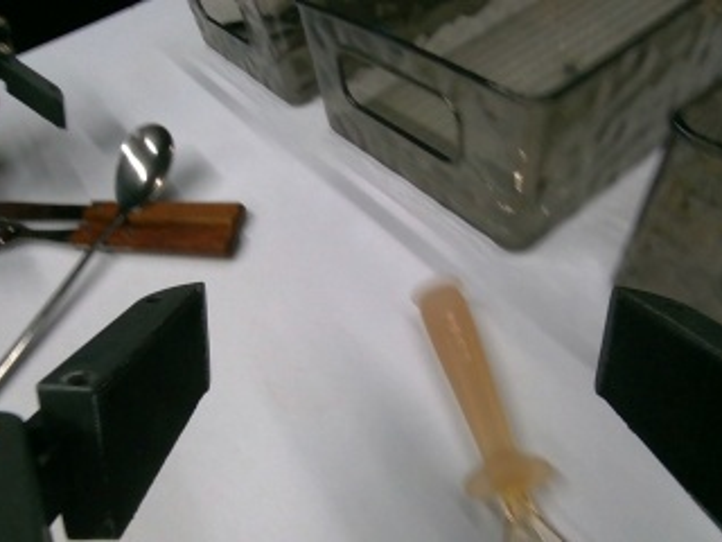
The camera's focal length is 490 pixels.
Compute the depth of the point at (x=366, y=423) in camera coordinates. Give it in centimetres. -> 17.8cm.
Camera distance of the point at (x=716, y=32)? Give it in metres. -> 0.200m.
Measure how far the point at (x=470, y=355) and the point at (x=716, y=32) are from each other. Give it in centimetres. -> 16.8cm.
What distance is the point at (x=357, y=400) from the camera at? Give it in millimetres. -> 184mm.
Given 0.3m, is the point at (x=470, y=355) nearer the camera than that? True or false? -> True.
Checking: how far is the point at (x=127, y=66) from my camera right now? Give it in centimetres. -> 40.2cm.
